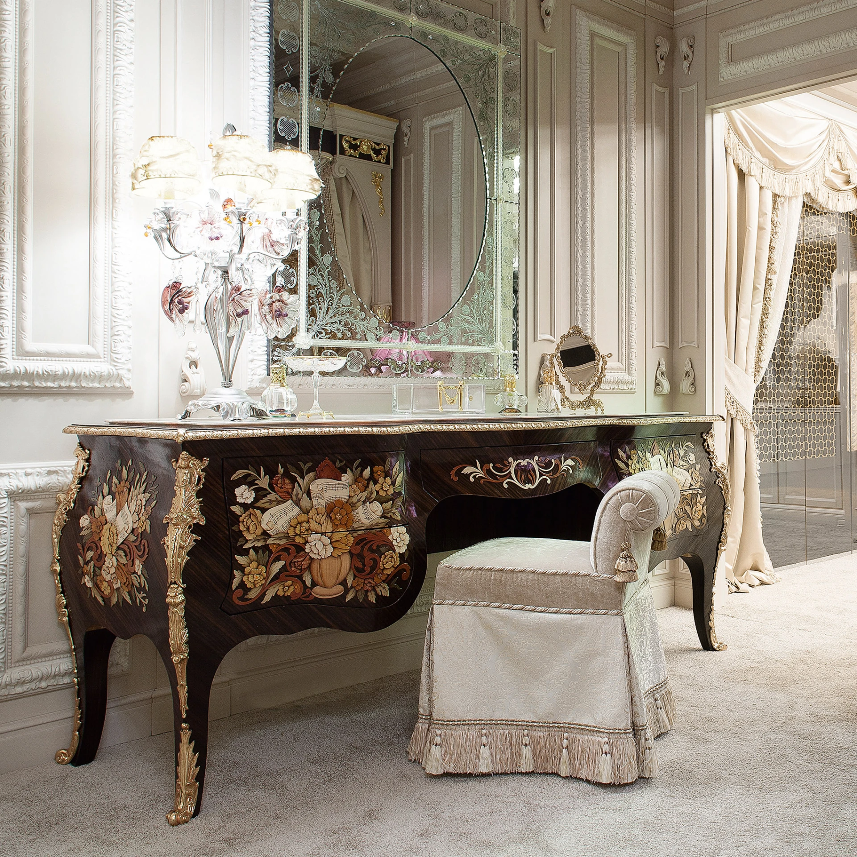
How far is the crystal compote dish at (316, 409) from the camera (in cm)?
245.3
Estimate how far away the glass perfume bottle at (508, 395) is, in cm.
314.8
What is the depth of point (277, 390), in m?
2.320
